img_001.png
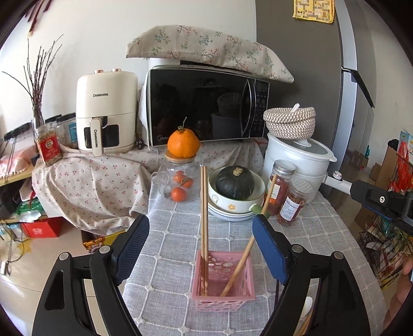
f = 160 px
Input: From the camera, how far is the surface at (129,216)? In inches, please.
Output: roughly 21.7 inches
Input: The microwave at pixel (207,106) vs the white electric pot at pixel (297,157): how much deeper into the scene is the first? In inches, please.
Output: roughly 4.8 inches
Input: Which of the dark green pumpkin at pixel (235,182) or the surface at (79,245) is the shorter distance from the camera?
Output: the dark green pumpkin at pixel (235,182)
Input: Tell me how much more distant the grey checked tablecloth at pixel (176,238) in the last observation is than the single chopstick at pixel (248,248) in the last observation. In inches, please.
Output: roughly 5.4 inches
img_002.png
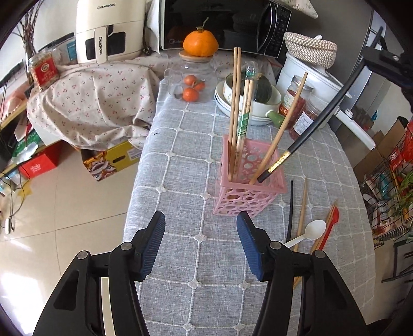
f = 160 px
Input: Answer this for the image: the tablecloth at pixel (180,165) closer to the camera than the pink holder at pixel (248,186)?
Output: no
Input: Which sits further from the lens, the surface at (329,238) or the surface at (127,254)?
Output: the surface at (329,238)
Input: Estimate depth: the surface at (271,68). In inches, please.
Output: roughly 21.6 inches
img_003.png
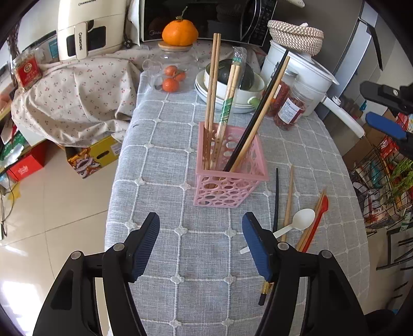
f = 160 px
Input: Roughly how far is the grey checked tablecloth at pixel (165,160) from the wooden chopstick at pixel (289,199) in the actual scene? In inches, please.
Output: roughly 9.3 inches
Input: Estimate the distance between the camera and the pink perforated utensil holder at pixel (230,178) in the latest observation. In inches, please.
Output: roughly 6.5 inches
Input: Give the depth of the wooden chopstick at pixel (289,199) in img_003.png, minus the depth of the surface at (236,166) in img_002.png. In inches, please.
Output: 1.9 inches
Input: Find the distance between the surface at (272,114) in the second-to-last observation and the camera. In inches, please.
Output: roughly 12.5 inches
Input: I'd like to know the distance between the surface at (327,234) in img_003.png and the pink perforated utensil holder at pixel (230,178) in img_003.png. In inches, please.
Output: roughly 10.6 inches
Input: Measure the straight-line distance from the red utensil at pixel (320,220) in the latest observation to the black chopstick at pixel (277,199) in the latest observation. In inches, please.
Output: roughly 4.8 inches
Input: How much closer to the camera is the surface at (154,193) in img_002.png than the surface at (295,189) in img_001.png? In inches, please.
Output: 2.8 inches
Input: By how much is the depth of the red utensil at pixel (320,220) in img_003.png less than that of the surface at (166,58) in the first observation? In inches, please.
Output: 3.9 inches
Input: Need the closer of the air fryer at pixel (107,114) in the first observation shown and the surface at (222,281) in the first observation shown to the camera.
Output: the surface at (222,281) in the first observation shown
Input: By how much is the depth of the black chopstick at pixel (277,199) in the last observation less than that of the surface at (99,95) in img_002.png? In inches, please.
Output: 3.9 inches
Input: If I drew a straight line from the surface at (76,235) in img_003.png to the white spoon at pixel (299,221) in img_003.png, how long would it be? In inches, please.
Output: roughly 27.2 inches
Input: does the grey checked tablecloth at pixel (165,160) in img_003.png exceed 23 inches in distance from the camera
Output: no
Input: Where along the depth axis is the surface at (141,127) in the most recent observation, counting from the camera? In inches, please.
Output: roughly 11.6 inches
